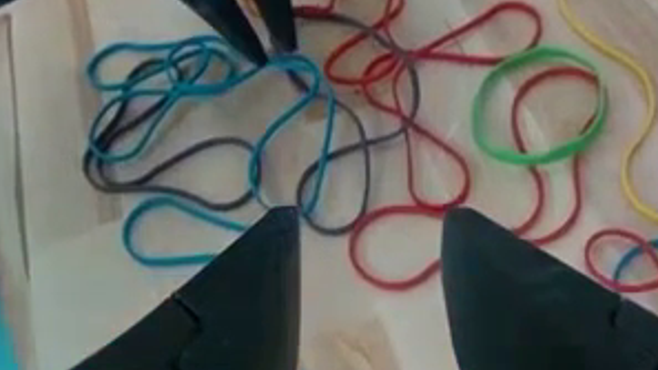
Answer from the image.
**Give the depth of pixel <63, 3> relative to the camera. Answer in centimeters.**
38.2 cm

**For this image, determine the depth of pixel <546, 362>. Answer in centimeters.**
7.4 cm

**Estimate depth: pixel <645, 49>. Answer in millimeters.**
308 mm

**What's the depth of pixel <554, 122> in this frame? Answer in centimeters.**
29.7 cm

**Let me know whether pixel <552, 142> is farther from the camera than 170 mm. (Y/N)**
Y

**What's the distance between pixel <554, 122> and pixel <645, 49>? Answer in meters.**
0.055 m

